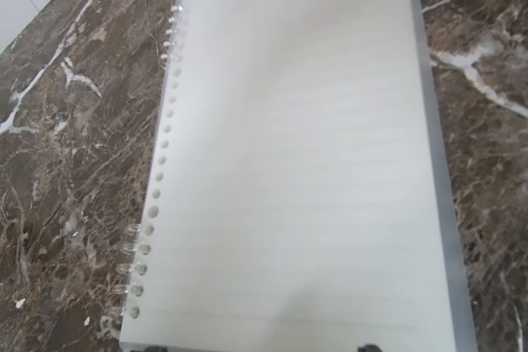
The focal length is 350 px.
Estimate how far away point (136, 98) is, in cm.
24.2
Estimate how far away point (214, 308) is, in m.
0.164
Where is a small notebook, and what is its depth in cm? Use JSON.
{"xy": [297, 259], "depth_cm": 15.8}
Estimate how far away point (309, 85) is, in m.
0.191
